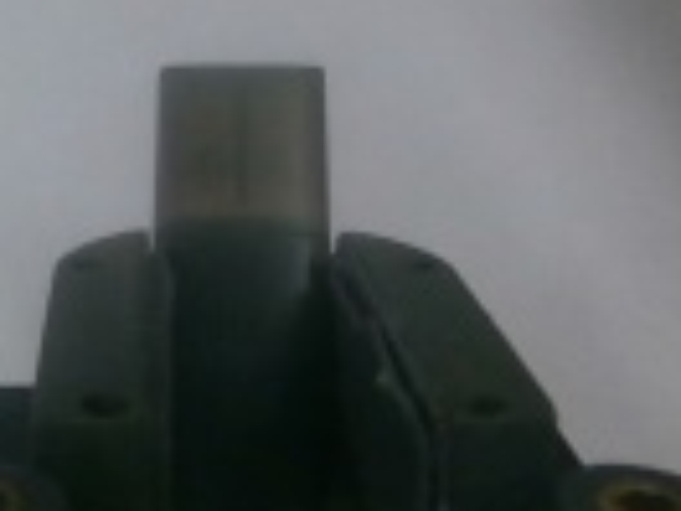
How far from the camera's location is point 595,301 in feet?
0.60

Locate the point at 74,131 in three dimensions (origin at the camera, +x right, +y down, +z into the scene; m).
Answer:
(-0.046, -0.021, 0.188)

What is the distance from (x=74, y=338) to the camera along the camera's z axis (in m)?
0.08

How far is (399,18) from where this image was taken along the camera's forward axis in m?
0.20

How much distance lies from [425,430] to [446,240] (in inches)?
4.56

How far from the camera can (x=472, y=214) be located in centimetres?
18.9

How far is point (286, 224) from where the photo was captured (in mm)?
91

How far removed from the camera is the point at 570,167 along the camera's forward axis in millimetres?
194

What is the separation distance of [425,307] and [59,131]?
11.8 cm

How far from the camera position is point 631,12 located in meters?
0.21

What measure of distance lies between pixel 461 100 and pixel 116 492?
0.459ft

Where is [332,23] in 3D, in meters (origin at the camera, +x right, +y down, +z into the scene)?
(-0.002, -0.041, 0.202)

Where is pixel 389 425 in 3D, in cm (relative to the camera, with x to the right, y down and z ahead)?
(0.3, 1.1, 7.7)

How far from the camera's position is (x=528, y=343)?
0.591 feet

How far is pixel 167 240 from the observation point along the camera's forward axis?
0.09 metres
